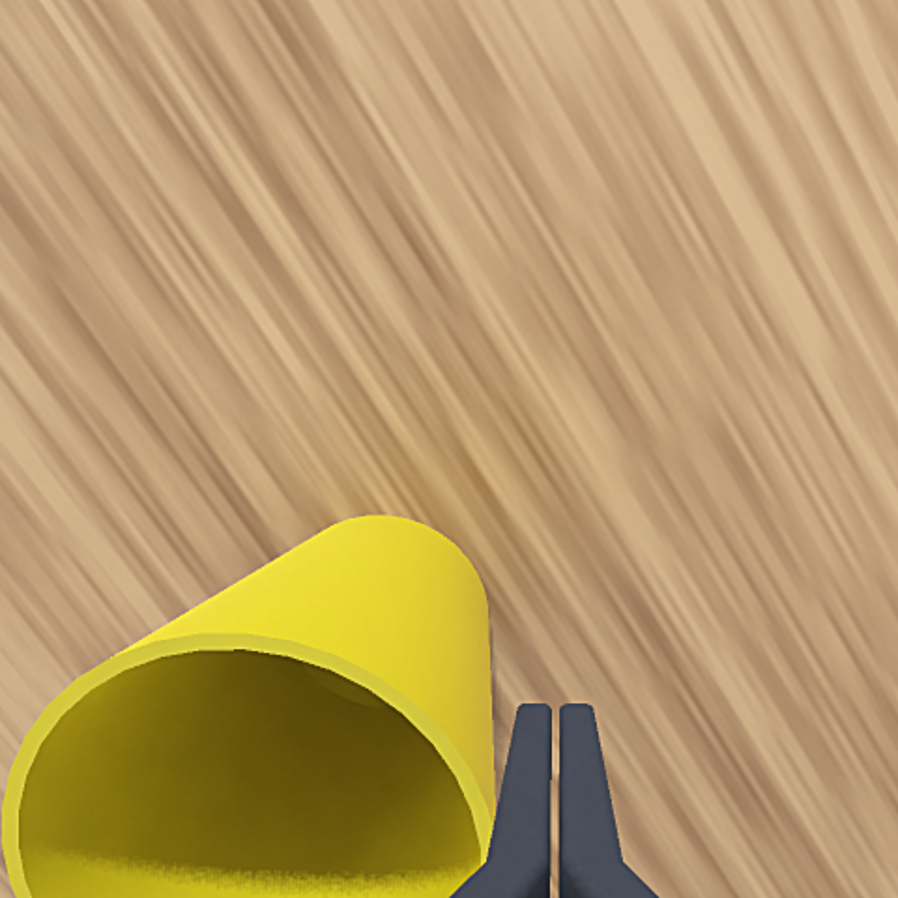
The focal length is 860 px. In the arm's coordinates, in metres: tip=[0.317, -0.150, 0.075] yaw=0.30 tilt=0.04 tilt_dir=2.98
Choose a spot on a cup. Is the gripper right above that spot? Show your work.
Cup: pixel (275, 738)
Going straight down, the gripper lands at: (571, 493)
Error right in the picture: about -0.079 m
Error up in the picture: about -0.062 m
Picture right, in the arm's axes = (cos(yaw), sin(yaw)) = (cos(0.30), sin(0.30)) = (0.955, 0.296)
Picture up, in the arm's axes = (-sin(yaw), cos(yaw)) = (-0.296, 0.955)
Move = error right * picture right + error up * picture up = -0.079 * (0.955, 0.296) + (-0.062) * (-0.296, 0.955) = (-0.057, -0.083) m
Goal = tip + move = (0.317, -0.150) + (-0.057, -0.083) = (0.260, -0.233) m
Distance to move = sqrt((-0.057)^2 + (-0.083)^2) = 0.101 m
Lined up (within 0.02 m)? 0.101 >= 0.02, so no
